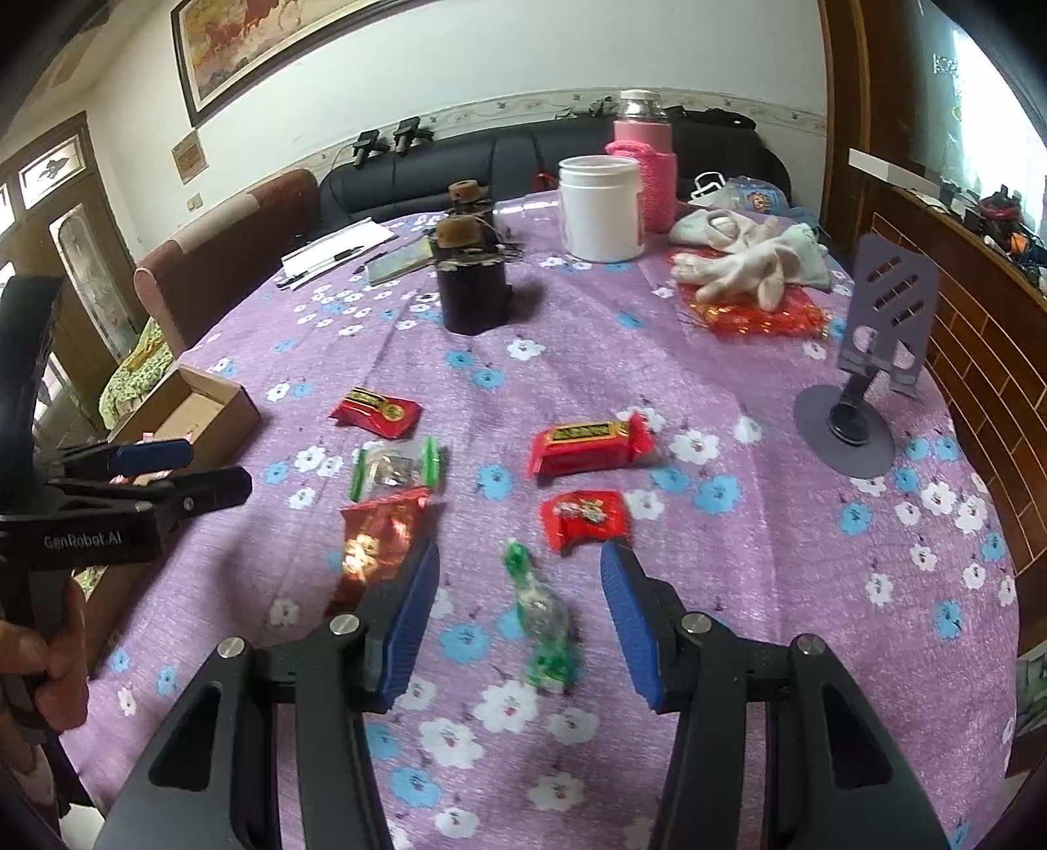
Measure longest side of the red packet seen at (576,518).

0.041 meters

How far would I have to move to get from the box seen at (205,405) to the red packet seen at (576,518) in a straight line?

0.403 meters

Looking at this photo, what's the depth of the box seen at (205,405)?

0.335 meters

